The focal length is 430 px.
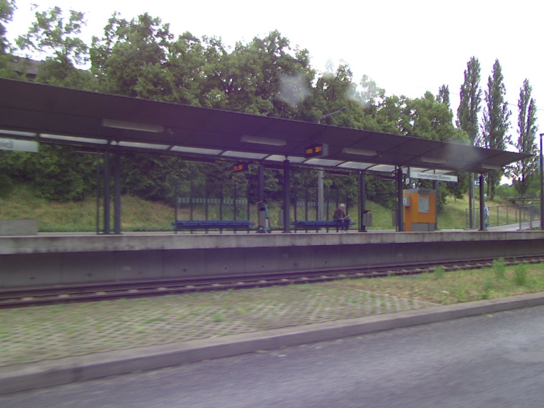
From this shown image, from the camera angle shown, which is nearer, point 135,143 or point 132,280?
point 132,280

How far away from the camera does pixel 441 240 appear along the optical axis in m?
17.2

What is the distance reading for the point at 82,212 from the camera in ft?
96.0

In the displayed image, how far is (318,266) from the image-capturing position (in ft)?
43.7

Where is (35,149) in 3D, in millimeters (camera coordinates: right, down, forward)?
(-6608, -1461, 11881)

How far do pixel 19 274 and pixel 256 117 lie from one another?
7.21 metres

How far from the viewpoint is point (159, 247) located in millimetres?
10425

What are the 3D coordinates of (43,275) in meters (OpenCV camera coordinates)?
(-5.18, 1.56, 9.60)

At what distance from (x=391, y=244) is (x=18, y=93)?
12.3m

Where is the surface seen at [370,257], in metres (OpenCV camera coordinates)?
(3.42, 1.81, 15.11)

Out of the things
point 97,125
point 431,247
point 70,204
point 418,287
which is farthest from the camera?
point 70,204

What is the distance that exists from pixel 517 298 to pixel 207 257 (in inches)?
291

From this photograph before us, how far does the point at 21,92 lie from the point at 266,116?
626cm

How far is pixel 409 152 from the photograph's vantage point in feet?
58.7

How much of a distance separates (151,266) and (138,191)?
24513mm

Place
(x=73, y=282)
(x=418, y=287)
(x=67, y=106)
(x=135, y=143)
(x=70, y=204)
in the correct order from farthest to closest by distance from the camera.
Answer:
(x=70, y=204)
(x=135, y=143)
(x=67, y=106)
(x=73, y=282)
(x=418, y=287)

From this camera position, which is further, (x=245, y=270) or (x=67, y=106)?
(x=245, y=270)

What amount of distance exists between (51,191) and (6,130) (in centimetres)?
2024

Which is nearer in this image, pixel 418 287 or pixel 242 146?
pixel 418 287

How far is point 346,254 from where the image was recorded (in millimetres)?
14524

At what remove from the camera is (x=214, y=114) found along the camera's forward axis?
1198cm

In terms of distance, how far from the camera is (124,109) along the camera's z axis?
437 inches

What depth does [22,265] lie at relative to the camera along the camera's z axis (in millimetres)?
9404
